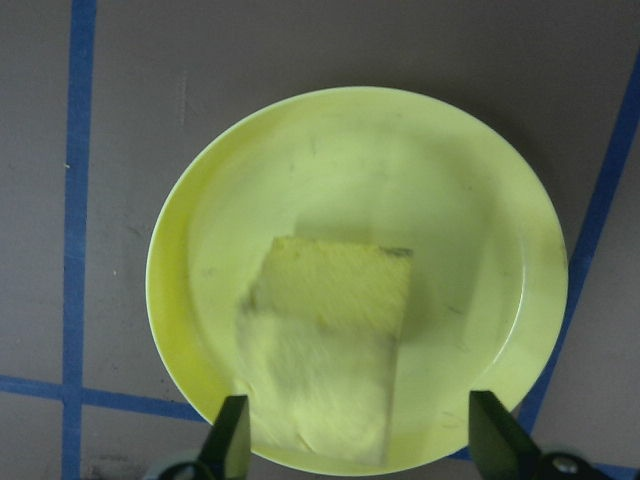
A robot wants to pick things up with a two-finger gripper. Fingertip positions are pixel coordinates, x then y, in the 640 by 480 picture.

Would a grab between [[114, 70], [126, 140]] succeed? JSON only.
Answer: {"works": false, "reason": "misses"}

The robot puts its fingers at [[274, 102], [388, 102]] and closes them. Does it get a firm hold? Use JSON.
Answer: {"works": false, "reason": "too_narrow"}

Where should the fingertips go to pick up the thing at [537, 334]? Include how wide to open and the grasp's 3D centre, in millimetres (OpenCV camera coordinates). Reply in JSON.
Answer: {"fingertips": [[340, 65], [340, 135]], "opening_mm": 28, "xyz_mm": [7, -57, 192]}

